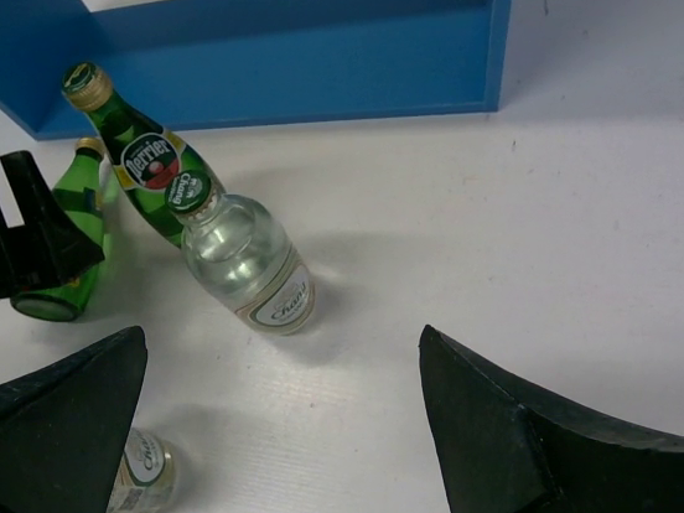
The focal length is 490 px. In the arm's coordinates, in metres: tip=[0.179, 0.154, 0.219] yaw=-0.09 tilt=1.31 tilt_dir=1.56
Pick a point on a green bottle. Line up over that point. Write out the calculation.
Green bottle: pixel (77, 191)
Spot straight below the gripper: (379, 429)
Gap right in the image ~ -0.255 m
Gap up in the image ~ 0.209 m
Image right, in the arm's axes = (cos(yaw), sin(yaw)) = (cos(-0.09), sin(-0.09)) = (0.996, -0.090)
Image up, in the arm's axes = (-sin(yaw), cos(yaw)) = (0.090, 0.996)
Move = gap right * image right + gap up * image up = -0.255 * (0.996, -0.090) + 0.209 * (0.090, 0.996) = (-0.235, 0.231) m
New position = tip + move = (0.179, 0.154) + (-0.235, 0.231) = (-0.056, 0.385) m
Length of the move = sqrt((-0.235)**2 + 0.231**2) = 0.330 m
Lined up before the move (within 0.02 m)? 0.330 >= 0.02, so no
